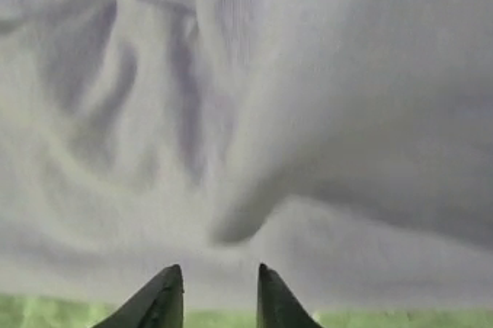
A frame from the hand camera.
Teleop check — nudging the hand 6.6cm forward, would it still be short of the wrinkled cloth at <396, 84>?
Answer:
No.
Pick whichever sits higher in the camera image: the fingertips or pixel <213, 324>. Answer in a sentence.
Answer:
The fingertips are higher in the camera image.
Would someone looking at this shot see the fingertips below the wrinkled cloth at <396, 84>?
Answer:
Yes.
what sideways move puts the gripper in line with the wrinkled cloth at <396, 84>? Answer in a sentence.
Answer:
The side offset from the fingertips to the wrinkled cloth at <396, 84> works out to 4.4cm to the right.
